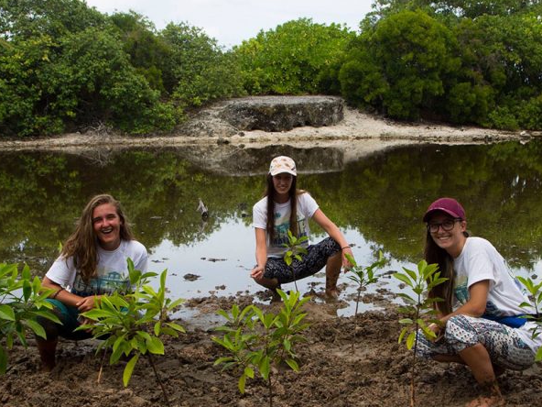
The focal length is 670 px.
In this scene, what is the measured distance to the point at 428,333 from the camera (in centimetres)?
356

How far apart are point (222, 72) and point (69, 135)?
7694mm

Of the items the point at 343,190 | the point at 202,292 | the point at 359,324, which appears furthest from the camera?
the point at 343,190

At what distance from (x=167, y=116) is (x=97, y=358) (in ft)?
80.9

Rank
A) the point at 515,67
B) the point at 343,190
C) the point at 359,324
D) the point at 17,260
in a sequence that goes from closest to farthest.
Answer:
the point at 359,324
the point at 17,260
the point at 343,190
the point at 515,67

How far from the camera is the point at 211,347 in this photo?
5.02 metres

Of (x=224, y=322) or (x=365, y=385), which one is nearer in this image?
(x=365, y=385)

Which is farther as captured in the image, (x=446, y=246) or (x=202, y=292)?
(x=202, y=292)

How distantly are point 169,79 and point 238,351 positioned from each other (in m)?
30.9

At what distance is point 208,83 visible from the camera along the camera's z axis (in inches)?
1233

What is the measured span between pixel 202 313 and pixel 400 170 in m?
11.8

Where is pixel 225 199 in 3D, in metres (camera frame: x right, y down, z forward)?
(-0.89, -0.08, 13.02)

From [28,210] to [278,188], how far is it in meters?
7.27

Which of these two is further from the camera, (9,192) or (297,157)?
(297,157)

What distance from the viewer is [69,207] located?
476 inches

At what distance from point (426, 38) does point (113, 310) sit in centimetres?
3083

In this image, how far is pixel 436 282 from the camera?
3596 mm

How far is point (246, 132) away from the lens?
29941 millimetres

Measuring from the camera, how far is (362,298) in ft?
20.8

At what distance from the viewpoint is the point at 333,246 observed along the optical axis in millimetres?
6418

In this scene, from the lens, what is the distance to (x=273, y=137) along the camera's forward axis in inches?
1149

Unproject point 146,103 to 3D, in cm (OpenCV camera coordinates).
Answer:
(-539, -435, 2903)

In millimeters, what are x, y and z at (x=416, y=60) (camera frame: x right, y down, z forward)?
(6943, -6851, 32119)
